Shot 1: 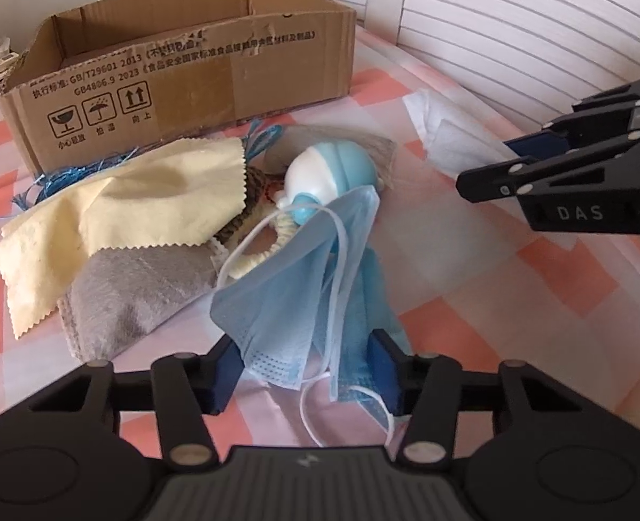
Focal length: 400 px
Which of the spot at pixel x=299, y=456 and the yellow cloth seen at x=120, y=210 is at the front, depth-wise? spot at pixel x=299, y=456
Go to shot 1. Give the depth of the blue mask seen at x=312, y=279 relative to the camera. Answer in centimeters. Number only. 14.2
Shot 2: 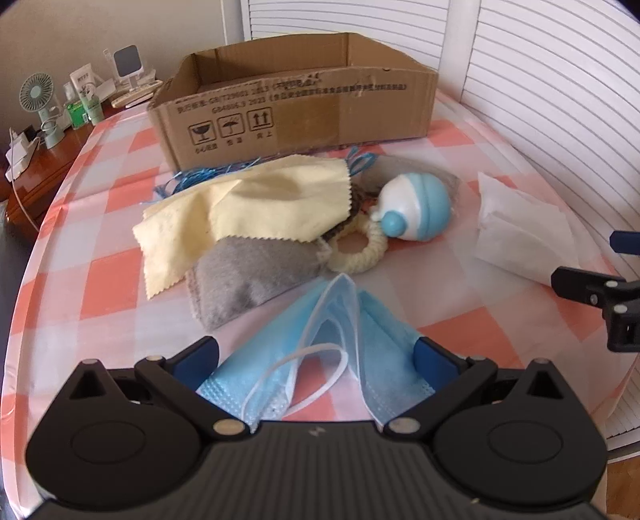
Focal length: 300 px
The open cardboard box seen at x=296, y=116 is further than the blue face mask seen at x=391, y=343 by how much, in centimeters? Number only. 8.3
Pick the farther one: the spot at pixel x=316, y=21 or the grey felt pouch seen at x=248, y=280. spot at pixel x=316, y=21
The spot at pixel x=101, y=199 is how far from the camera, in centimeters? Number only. 23.9
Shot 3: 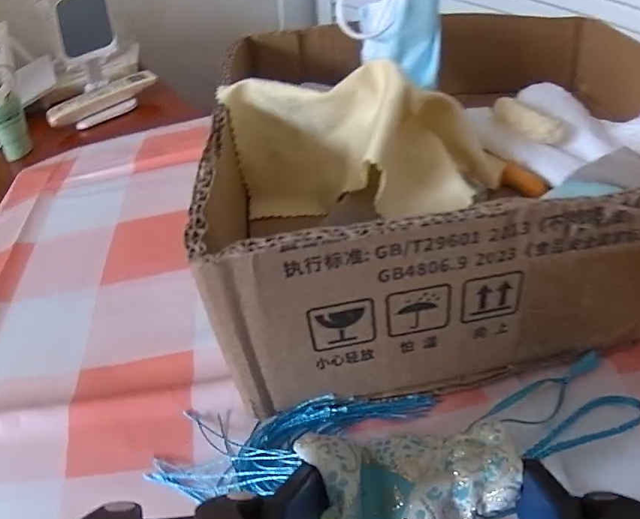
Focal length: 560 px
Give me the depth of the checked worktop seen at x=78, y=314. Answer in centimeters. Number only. 26.2
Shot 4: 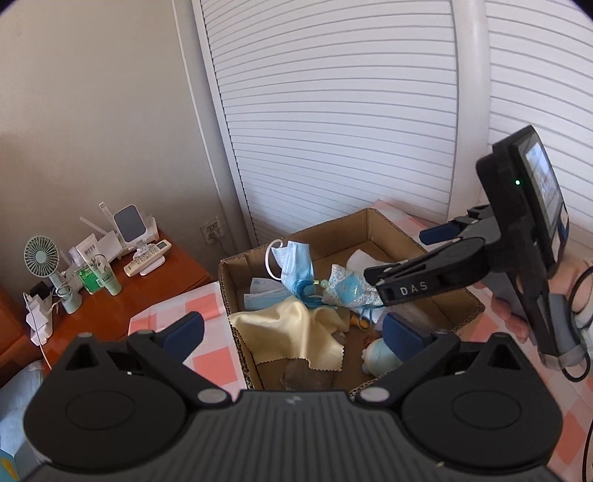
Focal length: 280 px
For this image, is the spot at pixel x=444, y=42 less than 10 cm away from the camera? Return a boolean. False
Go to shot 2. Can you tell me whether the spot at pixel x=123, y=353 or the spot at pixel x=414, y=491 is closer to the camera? spot at pixel x=414, y=491
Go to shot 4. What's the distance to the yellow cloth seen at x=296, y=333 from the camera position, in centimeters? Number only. 28.4
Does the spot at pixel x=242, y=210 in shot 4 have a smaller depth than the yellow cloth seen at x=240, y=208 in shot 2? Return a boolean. False
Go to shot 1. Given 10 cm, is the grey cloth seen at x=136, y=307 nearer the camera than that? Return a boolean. False
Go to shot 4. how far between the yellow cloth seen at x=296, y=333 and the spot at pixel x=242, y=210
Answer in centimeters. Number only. 83.9
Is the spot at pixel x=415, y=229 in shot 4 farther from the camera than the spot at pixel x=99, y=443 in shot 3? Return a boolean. True
